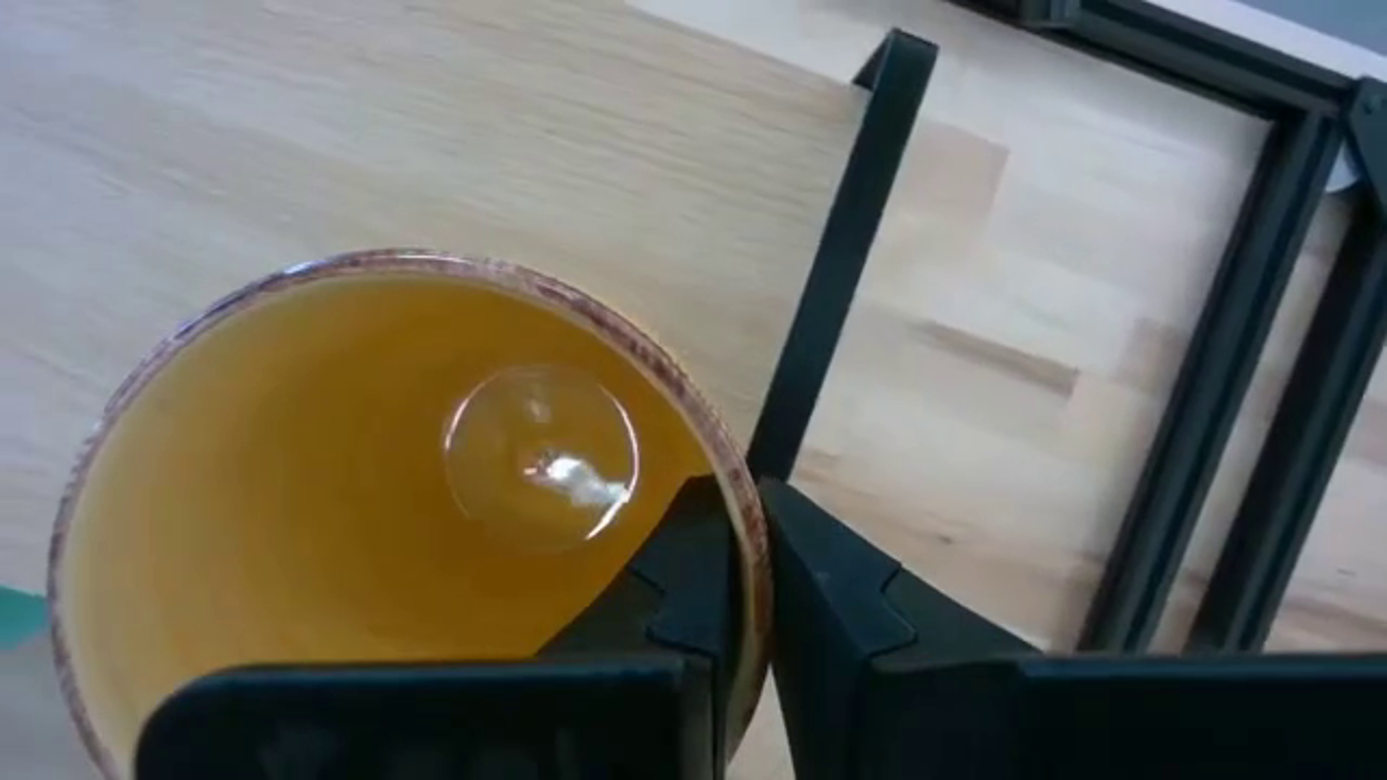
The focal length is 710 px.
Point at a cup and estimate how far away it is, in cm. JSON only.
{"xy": [271, 540], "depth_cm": 11.7}
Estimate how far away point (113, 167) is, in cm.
17.7
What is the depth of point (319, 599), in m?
0.12
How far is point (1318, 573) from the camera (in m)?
0.36
